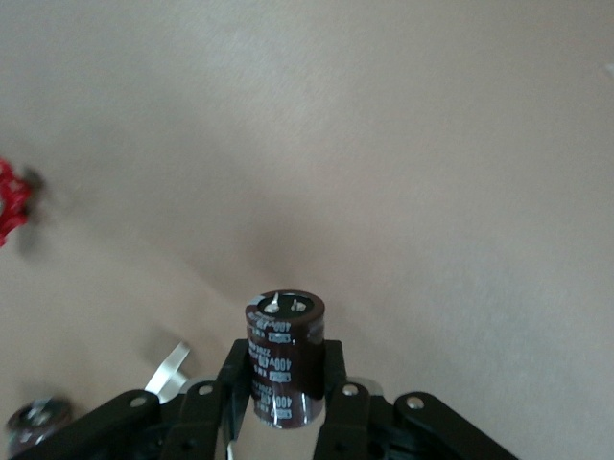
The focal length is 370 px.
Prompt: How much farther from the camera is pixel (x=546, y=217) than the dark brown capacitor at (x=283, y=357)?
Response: 5.9 centimeters

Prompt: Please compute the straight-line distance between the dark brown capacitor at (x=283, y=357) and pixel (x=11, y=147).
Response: 19.3 centimeters

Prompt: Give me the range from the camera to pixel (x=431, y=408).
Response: 10.6 centimeters

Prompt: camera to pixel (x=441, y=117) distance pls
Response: 18.5 centimeters

